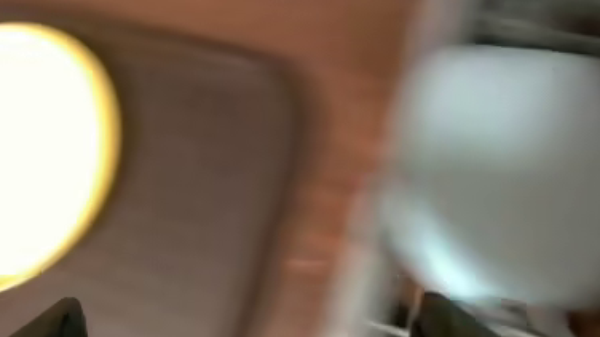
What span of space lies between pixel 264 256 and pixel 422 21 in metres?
0.182

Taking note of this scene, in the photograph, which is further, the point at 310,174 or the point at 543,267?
the point at 310,174

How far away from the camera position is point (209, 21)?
0.352m

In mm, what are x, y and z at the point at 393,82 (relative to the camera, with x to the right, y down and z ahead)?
(58, -55, 335)

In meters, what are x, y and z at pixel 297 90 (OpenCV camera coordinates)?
(-0.002, -0.051, 0.335)

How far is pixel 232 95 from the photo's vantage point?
1.103 feet

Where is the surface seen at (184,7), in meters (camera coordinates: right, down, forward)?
(-0.082, -0.114, 0.356)

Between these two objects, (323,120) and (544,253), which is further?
(323,120)

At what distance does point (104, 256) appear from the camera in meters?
0.315

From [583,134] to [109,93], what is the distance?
274 millimetres

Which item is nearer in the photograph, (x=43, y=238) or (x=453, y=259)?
(x=453, y=259)

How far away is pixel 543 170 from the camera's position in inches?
8.12

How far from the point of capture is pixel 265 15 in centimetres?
35.0

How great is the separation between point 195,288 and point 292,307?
59mm

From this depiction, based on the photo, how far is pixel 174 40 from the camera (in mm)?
347

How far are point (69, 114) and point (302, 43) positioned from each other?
0.164 m

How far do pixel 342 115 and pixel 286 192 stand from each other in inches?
2.36

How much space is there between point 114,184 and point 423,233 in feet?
0.674

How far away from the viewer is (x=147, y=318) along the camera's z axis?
0.305 meters

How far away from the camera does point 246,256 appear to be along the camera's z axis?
311mm

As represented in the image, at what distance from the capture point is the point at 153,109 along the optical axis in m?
0.337
